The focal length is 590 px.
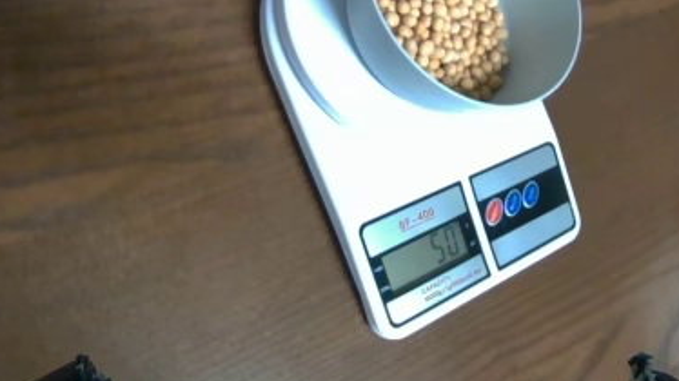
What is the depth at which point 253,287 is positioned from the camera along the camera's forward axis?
0.944 feet

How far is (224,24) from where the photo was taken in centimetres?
30.7

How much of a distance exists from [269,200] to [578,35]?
17.3cm

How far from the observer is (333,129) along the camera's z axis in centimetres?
29.3

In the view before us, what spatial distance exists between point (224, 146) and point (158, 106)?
0.036m

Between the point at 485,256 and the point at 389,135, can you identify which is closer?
the point at 389,135

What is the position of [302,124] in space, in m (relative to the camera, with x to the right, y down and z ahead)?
(-0.018, -0.032, 0.292)

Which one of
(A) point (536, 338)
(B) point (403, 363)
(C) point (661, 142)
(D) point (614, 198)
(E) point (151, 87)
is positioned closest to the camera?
(E) point (151, 87)

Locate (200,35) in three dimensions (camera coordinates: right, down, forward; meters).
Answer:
(-0.069, -0.078, 0.301)

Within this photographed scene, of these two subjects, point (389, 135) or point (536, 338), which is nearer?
point (389, 135)

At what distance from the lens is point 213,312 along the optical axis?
278 mm

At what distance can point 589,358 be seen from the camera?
35.9cm

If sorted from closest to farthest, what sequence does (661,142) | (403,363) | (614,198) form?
(403,363), (614,198), (661,142)

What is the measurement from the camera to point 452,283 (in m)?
0.312

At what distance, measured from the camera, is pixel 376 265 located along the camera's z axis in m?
0.294

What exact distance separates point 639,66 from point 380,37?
27.4 cm

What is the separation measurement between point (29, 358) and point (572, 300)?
11.70 inches

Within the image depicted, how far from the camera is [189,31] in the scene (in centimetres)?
30.0

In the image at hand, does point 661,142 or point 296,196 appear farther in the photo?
point 661,142

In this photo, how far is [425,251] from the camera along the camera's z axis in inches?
12.06

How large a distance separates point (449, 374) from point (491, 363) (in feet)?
0.093

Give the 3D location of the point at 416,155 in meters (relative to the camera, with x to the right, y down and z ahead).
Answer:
(0.041, -0.019, 0.308)

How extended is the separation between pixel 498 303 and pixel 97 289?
215 mm
